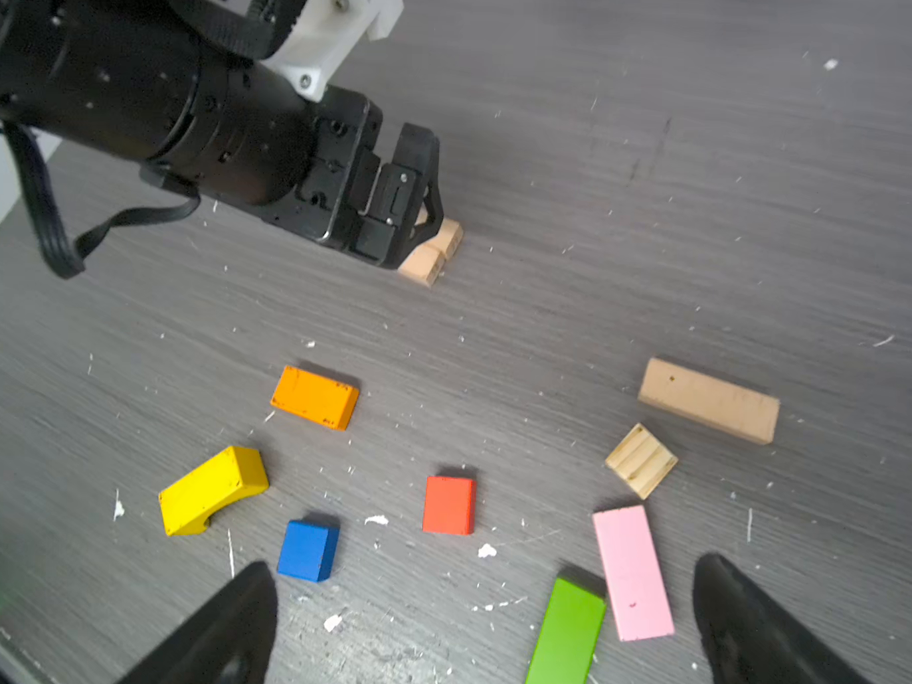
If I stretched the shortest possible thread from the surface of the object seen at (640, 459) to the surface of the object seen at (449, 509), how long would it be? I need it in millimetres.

82 mm

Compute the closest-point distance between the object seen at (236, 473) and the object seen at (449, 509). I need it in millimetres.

115 mm

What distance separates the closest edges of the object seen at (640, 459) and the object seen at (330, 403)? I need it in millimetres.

173 mm

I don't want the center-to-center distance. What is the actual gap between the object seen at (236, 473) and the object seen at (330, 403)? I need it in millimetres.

30 mm

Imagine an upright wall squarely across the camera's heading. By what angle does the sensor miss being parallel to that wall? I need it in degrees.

66°

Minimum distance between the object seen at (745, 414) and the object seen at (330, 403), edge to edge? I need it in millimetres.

192 mm

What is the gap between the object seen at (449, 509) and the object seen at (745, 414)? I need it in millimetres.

115 mm

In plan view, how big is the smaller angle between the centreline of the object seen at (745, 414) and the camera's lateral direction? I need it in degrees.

24°

